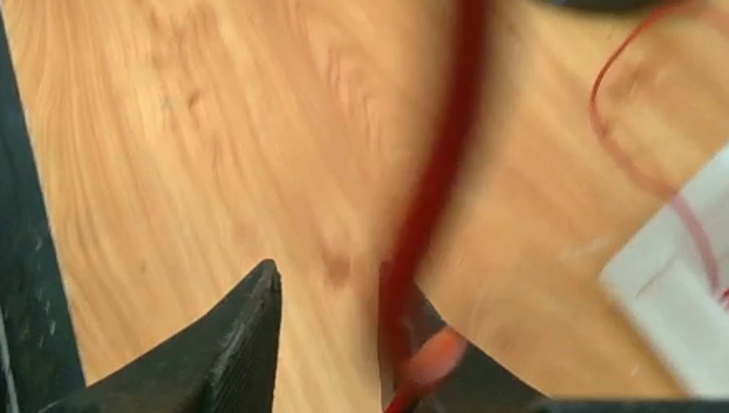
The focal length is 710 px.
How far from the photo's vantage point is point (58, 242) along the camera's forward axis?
33.5cm

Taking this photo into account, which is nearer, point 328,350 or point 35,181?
point 328,350

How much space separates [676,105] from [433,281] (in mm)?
145

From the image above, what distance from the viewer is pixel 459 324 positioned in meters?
0.290

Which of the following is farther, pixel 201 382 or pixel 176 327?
pixel 176 327

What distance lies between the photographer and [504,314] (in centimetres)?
29.0

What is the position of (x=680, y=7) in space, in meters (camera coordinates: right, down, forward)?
(0.162, -0.102, 0.363)

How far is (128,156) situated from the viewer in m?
0.359

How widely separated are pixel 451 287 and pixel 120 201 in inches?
6.51

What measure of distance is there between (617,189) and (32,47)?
1.091 feet

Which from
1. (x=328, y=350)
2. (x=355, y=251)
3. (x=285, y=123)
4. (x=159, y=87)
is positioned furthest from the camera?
(x=159, y=87)

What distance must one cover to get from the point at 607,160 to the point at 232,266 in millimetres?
175

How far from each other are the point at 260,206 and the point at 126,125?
94 mm

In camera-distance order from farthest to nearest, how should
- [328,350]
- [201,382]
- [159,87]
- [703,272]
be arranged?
[159,87], [328,350], [703,272], [201,382]

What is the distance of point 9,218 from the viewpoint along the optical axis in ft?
1.189

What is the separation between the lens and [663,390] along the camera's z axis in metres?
0.266

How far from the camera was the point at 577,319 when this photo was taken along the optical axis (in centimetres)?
28.5

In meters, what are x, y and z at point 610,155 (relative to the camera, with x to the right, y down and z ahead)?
(0.112, -0.023, 0.323)

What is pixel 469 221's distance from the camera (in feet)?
1.034

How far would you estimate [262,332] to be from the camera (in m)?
0.111

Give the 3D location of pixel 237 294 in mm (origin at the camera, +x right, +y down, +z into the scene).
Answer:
(-22, 15, 124)

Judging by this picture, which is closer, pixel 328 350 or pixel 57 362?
pixel 328 350

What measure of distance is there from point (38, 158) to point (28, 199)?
22 mm
